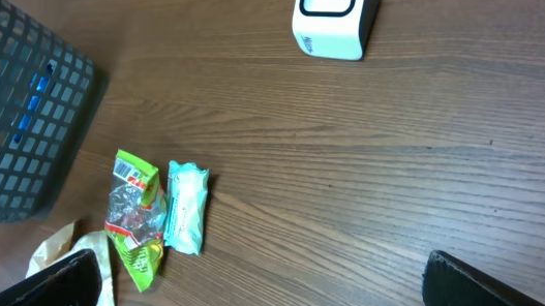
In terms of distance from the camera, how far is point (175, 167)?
19.19 inches

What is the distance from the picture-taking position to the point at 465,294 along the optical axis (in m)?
0.077

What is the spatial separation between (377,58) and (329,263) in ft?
0.840

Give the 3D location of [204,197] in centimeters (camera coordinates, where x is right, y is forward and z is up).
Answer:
(-9.5, 46.3, -6.2)

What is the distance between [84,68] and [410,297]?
0.652 metres

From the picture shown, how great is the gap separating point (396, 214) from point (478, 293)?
30.7cm

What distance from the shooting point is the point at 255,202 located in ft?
1.469

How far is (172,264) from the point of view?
1.584ft

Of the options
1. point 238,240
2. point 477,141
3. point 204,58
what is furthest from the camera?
point 204,58

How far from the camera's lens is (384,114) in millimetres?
401

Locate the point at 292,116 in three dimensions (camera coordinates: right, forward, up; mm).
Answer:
(26, 458, 50)

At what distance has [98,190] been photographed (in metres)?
0.603

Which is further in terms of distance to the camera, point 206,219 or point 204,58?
point 204,58

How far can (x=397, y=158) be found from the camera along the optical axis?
0.380m

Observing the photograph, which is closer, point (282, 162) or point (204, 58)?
point (282, 162)

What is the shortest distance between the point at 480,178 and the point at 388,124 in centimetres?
10.8

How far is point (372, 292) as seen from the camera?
355 millimetres

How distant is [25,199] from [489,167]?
722 millimetres

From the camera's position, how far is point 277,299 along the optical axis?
39.8cm

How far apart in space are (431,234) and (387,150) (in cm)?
10.0

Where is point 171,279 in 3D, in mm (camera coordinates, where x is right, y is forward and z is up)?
(-145, 476, -181)

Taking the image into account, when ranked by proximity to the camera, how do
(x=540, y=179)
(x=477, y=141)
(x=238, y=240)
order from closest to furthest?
1. (x=540, y=179)
2. (x=477, y=141)
3. (x=238, y=240)

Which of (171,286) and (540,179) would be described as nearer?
(540,179)
